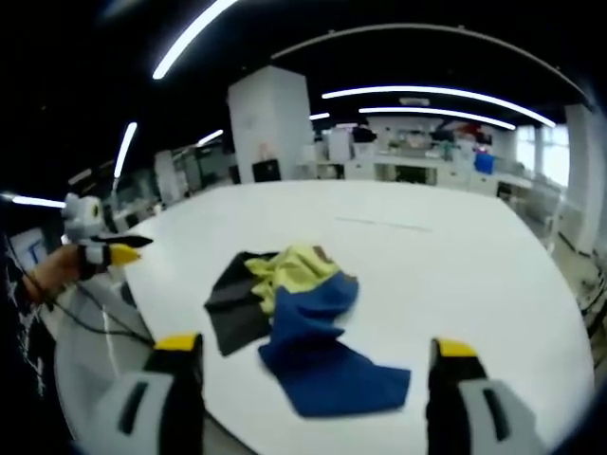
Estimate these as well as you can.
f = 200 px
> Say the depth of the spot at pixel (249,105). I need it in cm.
~248.8 centimetres
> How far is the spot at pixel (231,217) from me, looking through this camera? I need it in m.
~0.796 metres
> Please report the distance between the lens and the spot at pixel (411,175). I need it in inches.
~115.9 inches
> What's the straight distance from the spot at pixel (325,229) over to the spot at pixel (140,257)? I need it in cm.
~72.1 centimetres
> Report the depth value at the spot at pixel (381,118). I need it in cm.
~526.5 centimetres
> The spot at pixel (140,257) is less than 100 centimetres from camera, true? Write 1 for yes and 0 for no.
1
